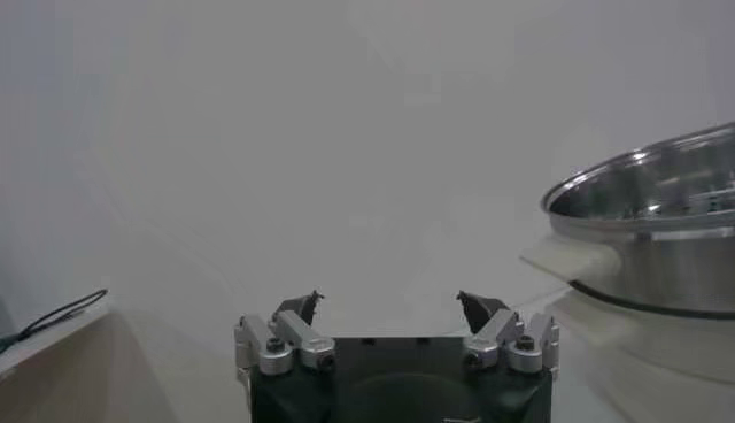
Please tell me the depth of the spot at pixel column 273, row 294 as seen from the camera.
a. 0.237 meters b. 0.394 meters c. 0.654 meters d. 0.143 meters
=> c. 0.654 meters
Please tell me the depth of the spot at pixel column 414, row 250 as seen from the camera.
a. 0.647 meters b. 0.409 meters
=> a. 0.647 meters
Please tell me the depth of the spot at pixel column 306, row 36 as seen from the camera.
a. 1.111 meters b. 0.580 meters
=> b. 0.580 meters
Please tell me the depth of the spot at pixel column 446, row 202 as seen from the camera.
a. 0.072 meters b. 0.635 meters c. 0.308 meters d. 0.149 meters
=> b. 0.635 meters
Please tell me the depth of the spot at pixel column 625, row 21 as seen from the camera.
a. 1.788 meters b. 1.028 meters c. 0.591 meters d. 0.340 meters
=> c. 0.591 meters
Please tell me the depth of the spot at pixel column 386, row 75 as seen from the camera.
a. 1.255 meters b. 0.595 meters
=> b. 0.595 meters
